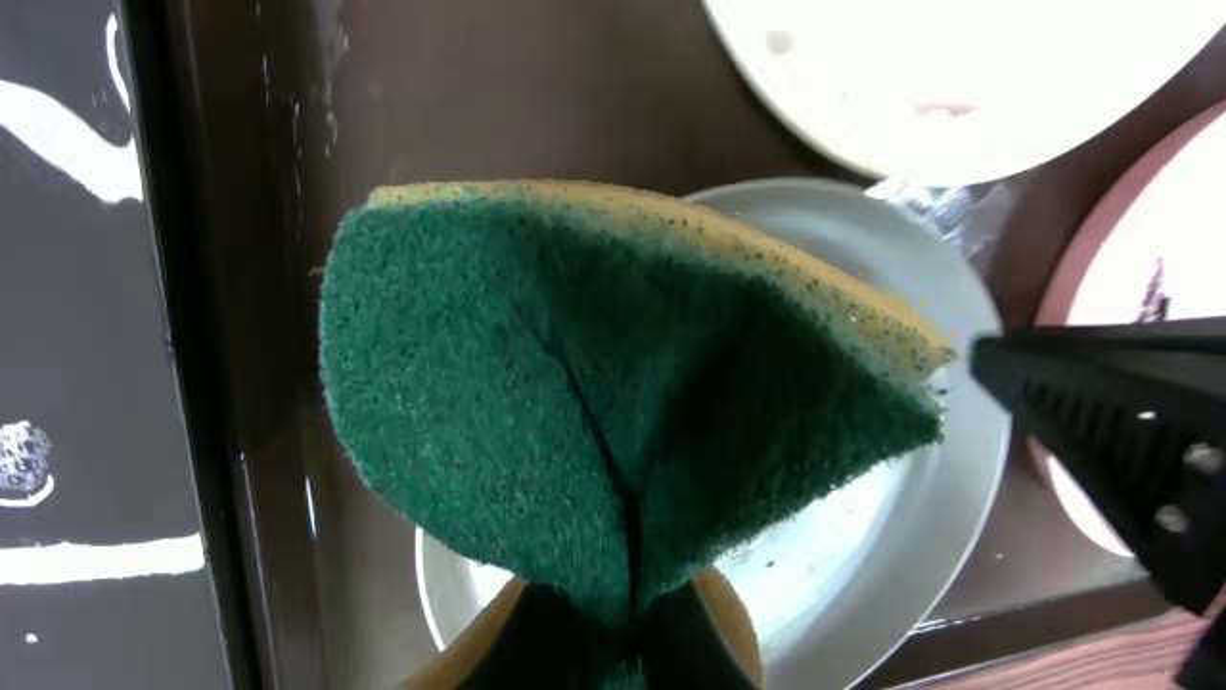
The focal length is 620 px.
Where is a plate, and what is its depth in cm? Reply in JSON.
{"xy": [840, 575], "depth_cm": 22.0}
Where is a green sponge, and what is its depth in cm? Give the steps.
Position in the image: (619, 380)
Edge pixels: (332, 252), (817, 495)
Apparent size = sqrt((817 - 332)**2 + (495 - 252)**2) = 542 px
Actual size ~ 5.8 cm
Depth = focal length * actual size / apparent size = 620 * 5.8 / 542 = 6.6 cm
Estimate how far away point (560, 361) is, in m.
0.069
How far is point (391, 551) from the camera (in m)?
0.171
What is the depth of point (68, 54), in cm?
11.9
